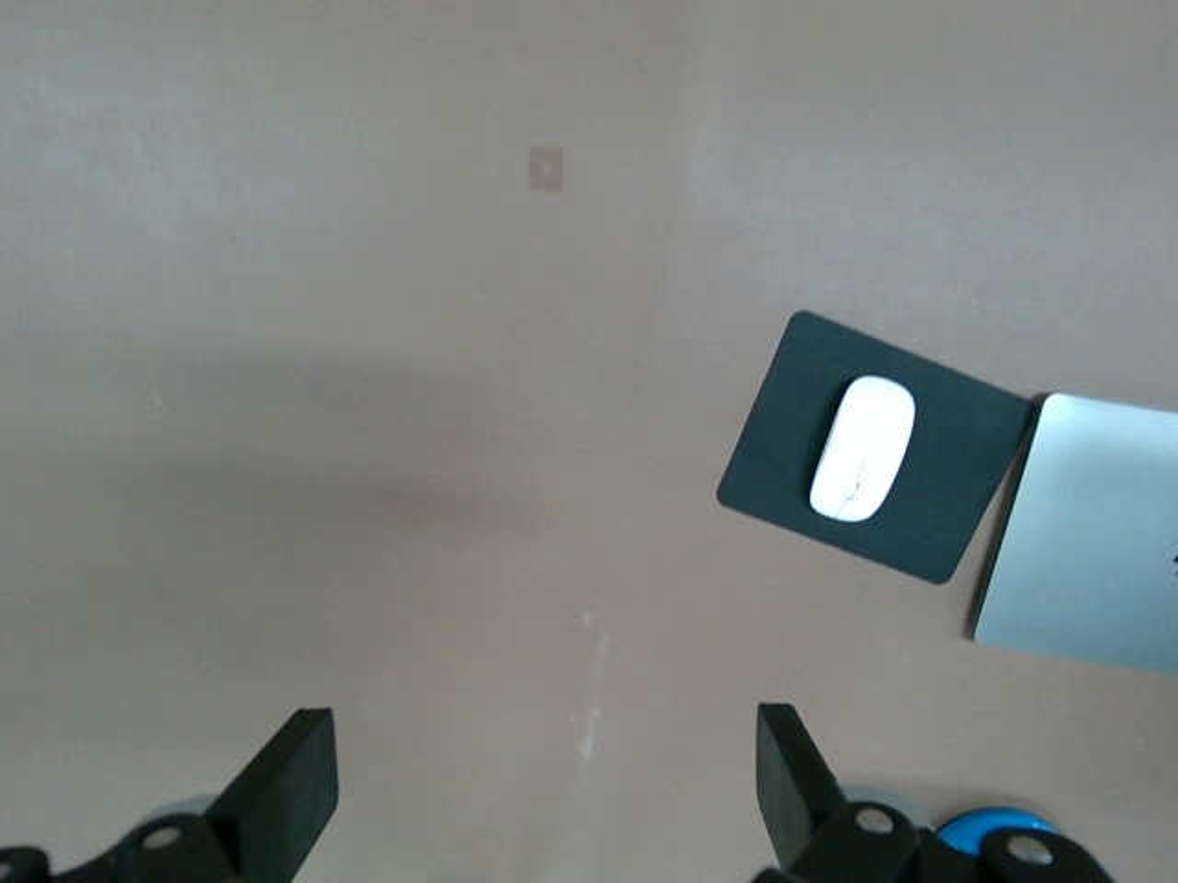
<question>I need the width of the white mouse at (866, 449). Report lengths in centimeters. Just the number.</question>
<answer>6</answer>
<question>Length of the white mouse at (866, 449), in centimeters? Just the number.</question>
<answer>11</answer>
